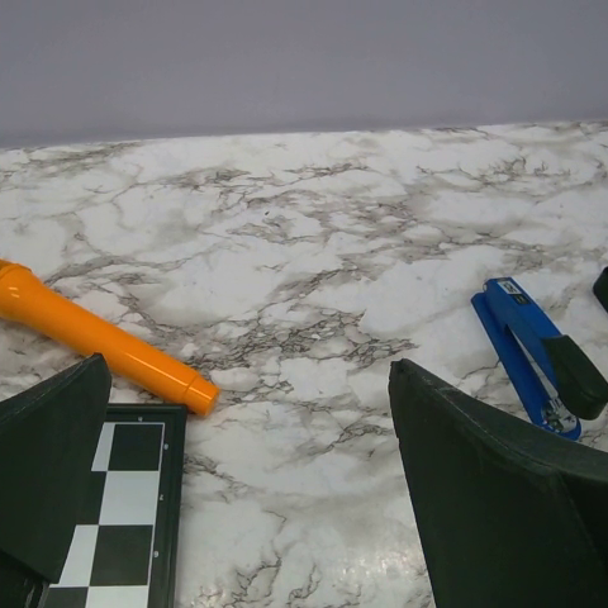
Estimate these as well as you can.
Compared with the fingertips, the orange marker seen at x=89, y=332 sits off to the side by 14 cm to the left.
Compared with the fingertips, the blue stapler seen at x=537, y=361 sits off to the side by 22 cm to the right.
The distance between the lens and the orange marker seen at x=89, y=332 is 39 cm.
